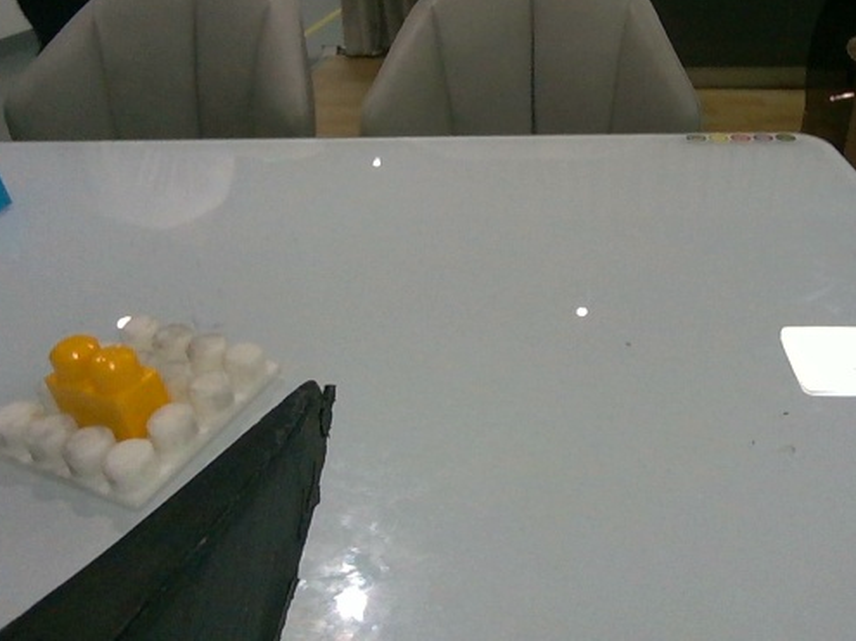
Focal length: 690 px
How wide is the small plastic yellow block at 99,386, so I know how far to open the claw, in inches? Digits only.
2.5
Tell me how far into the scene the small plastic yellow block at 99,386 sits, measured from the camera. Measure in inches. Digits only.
15.9
